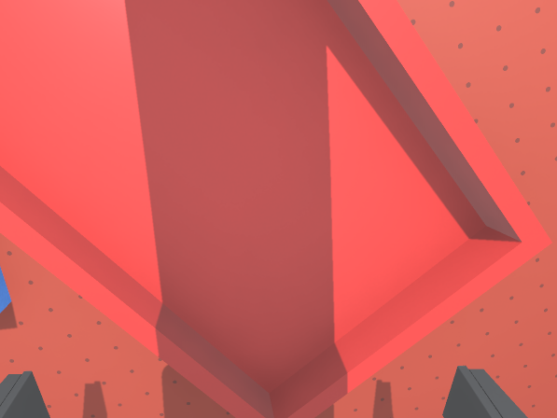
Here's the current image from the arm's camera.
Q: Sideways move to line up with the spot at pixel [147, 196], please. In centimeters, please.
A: 3.0 cm to the left or so.
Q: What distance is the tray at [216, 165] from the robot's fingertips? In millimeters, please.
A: I estimate 66 mm.
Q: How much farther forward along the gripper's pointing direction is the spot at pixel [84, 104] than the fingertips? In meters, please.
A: 0.045 m or so.
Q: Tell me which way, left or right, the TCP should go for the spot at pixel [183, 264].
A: left
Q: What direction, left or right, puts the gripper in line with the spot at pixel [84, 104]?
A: Left.
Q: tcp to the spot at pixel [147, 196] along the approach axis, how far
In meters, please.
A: Roughly 0.043 m ahead of the tips.
